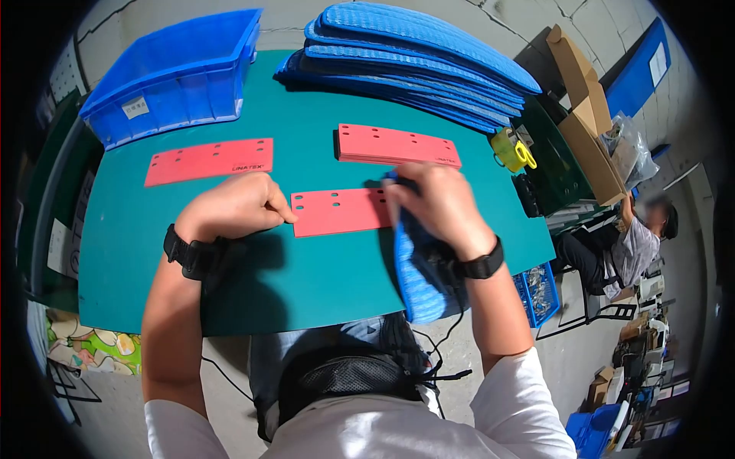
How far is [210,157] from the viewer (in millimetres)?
273

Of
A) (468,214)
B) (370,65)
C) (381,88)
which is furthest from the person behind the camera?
(381,88)

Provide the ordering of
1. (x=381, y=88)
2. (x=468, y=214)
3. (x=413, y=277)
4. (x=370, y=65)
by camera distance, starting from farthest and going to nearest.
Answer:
(x=381, y=88)
(x=370, y=65)
(x=413, y=277)
(x=468, y=214)

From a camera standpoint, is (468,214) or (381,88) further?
(381,88)

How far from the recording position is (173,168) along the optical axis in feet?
0.805

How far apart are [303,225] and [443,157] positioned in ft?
0.870

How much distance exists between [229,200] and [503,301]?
30.2 centimetres

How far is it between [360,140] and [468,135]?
310 mm

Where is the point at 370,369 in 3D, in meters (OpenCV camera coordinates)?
(-0.005, 0.211, 0.317)

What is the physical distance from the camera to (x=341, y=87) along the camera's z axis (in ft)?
1.285

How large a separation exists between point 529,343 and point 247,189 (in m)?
0.383

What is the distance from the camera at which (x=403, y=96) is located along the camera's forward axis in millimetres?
419

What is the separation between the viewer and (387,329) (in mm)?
491

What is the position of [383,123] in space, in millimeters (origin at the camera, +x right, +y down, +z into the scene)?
(21, -225, 451)

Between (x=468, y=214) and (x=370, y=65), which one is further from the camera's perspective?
(x=370, y=65)

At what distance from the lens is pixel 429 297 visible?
11.46 inches

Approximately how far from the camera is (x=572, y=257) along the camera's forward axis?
1017 mm

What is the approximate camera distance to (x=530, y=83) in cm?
37.8

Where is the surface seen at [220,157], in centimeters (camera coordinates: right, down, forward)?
(-22.4, -10.9, 27.8)

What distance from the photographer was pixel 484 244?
22.4cm

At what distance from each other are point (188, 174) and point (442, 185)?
13.34 inches

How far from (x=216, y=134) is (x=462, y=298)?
497mm
